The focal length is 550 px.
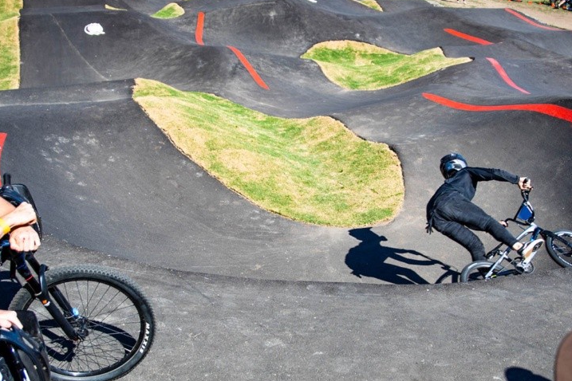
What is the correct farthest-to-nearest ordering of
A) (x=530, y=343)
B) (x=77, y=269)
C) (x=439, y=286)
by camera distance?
(x=439, y=286), (x=530, y=343), (x=77, y=269)

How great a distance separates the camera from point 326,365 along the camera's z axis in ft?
15.3

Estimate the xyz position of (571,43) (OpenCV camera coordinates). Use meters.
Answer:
(13.17, -6.78, 25.14)

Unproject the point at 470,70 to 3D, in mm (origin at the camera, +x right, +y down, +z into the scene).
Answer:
(6269, -4078, 18569)

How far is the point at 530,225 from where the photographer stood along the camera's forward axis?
7.50m

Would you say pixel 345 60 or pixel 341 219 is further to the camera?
pixel 345 60

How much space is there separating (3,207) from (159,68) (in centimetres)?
1724

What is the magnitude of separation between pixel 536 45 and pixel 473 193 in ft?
65.7

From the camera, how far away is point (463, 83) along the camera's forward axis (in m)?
17.6

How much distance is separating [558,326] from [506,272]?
2.16 metres

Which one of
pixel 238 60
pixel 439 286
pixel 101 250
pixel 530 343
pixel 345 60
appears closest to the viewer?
pixel 530 343

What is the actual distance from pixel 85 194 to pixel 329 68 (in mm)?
14503

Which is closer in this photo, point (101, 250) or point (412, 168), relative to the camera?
point (101, 250)

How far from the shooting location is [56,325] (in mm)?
5063

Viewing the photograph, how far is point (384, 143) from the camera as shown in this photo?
13.9 metres

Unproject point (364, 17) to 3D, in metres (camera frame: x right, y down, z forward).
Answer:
(3.96, -8.67, 27.44)

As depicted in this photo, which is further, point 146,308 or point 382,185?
point 382,185

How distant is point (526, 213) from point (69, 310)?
598cm

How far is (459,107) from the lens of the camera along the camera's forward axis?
15219 millimetres

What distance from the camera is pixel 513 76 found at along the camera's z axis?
63.6 feet

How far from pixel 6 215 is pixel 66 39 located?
65.4 ft

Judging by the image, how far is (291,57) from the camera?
2213cm

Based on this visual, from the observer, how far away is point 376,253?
389 inches
